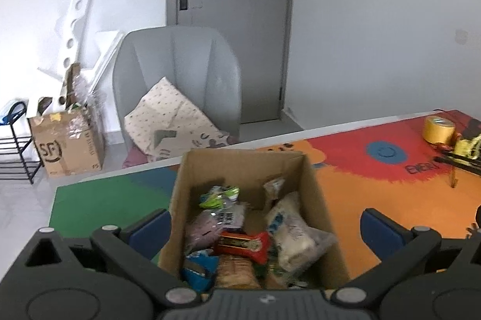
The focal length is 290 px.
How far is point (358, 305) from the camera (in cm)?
5.7
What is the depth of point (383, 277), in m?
0.066
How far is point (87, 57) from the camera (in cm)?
148.4
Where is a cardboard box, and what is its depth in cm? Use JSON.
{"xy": [67, 139], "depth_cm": 137.1}
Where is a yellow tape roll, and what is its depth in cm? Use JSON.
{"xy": [439, 130], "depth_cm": 60.1}
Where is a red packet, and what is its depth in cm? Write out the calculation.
Location: (235, 244)
Edges: (218, 239), (268, 248)
Size in the image = √((268 − 218)² + (248 − 239)²) = 51 px
Real size ≈ 5.4 cm
Depth = focal length × real size ÷ size in the image = 290 × 5.4 ÷ 51 = 30.7 cm
